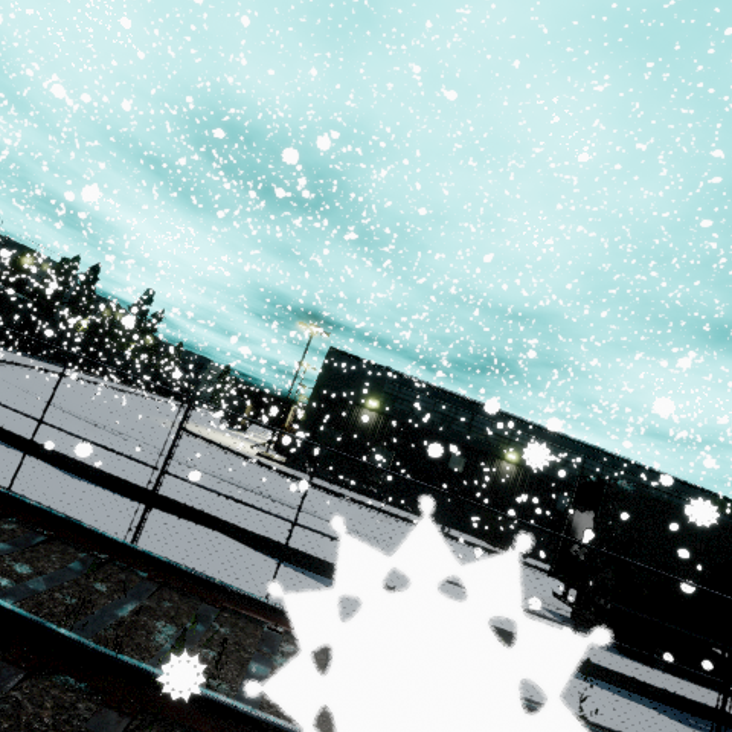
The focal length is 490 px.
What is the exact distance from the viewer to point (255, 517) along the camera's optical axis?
1038cm

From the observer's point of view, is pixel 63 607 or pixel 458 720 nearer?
pixel 458 720

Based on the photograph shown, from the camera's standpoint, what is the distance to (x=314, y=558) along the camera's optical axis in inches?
352

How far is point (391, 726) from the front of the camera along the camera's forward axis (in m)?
0.22

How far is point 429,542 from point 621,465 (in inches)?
1443

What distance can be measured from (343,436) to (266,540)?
21.3m

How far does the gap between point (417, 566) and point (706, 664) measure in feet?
43.9

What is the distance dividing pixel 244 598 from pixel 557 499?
3016cm

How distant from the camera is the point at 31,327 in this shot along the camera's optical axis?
4480cm

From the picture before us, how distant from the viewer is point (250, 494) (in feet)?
43.7

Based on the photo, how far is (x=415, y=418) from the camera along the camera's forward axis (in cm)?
3099

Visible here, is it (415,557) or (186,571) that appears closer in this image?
(415,557)

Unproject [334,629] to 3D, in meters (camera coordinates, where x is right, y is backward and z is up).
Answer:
(-0.02, -0.24, -0.13)

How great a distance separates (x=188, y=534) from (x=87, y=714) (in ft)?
17.3

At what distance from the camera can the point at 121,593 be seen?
4518 millimetres

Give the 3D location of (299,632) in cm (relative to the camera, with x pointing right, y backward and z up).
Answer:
(-3, -24, -13)

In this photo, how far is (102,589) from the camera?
14.7ft

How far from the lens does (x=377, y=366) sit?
30998 mm

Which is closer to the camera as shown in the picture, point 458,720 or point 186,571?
point 458,720

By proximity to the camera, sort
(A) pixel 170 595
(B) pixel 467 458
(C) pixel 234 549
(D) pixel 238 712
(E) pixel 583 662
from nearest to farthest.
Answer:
(D) pixel 238 712 < (A) pixel 170 595 < (C) pixel 234 549 < (E) pixel 583 662 < (B) pixel 467 458

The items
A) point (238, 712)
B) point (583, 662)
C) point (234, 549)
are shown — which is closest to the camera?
point (238, 712)

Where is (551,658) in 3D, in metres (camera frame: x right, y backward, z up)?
(0.08, -0.22, -0.13)

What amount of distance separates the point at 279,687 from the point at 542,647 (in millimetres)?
125
